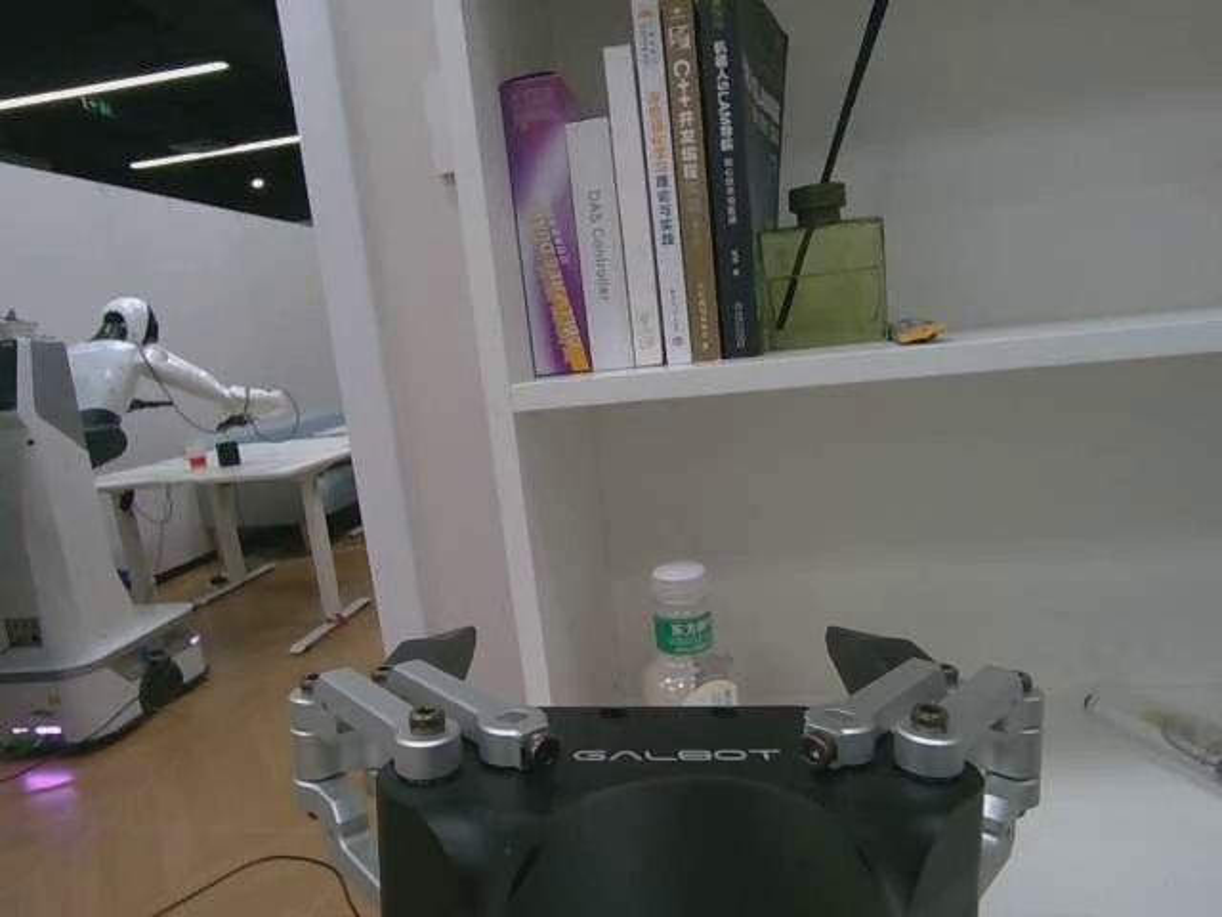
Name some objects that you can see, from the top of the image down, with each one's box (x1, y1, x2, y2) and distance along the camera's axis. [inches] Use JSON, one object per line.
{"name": "book", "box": [699, 0, 789, 357], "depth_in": 19.0}
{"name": "book", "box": [661, 0, 722, 361], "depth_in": 18.9}
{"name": "book", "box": [632, 0, 693, 365], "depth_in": 19.2}
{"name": "book", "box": [603, 46, 664, 367], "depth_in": 19.6}
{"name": "book", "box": [500, 73, 590, 376], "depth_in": 19.9}
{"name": "book", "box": [565, 117, 634, 371], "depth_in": 19.8}
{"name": "green glass diffuser bottle", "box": [760, 181, 888, 350], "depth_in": 21.5}
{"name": "white humanoid robot", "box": [0, 298, 288, 745], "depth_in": 89.1}
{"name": "small yellow object", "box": [888, 319, 947, 346], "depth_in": 19.8}
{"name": "white table", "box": [95, 436, 370, 653], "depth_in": 120.4}
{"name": "clear plastic bottle", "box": [643, 562, 737, 707], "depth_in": 20.6}

